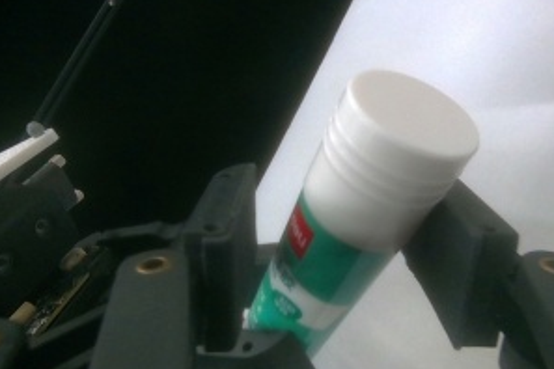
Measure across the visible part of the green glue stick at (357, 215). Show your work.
Real size ≈ 2.3 cm
Opposite edges: (303, 188), (406, 239)
Size in the image = √((406 - 303)² + (239 - 188)²) = 115 px
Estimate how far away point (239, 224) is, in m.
0.077
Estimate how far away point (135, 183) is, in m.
1.143
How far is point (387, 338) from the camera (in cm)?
20.0
